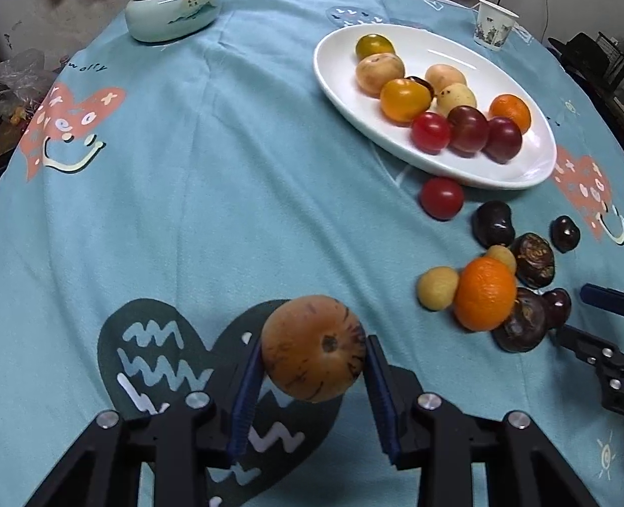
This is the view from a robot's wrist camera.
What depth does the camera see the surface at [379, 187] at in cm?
21.7 centimetres.
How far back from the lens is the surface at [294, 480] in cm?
13.2 centimetres.
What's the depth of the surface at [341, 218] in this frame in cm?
20.3 centimetres.
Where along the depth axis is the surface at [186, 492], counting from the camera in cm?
4.2 centimetres.
